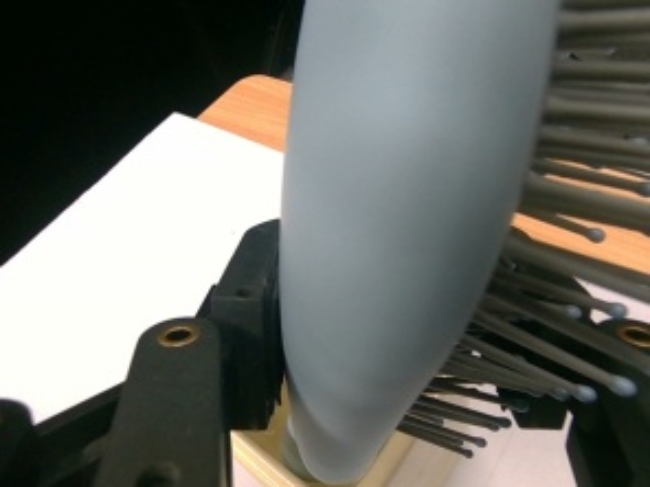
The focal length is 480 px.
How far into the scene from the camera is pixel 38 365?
0.330 metres

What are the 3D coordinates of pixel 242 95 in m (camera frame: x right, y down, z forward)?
(-0.086, -0.156, 0.504)

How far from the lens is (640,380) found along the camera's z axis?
62 millimetres

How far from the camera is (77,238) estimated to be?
0.401 m

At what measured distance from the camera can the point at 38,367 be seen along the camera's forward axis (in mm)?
329

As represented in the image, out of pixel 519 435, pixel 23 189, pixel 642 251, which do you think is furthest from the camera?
pixel 23 189

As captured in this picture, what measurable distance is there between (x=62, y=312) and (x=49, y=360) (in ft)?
0.126

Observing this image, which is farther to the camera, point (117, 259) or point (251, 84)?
point (251, 84)

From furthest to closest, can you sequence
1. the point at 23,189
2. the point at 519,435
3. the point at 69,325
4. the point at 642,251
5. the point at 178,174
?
the point at 23,189 → the point at 178,174 → the point at 69,325 → the point at 642,251 → the point at 519,435

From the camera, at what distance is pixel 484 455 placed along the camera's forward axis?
0.229 m

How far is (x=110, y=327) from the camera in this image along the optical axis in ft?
1.096

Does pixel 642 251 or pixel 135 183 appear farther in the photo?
pixel 135 183

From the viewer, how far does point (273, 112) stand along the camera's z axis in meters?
0.474

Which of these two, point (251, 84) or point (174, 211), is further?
point (251, 84)

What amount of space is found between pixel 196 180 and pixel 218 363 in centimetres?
35.8

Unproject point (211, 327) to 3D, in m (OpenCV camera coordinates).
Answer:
(-0.018, 0.013, 0.076)

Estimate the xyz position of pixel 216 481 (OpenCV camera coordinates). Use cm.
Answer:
(-1.1, 2.5, 5.1)

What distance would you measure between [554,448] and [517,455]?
0.70 inches

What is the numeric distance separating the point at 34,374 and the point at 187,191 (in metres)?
0.173

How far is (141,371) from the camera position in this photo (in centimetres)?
6.7

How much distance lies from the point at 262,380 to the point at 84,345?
11.71 inches

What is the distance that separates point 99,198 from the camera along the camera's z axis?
42.7 centimetres
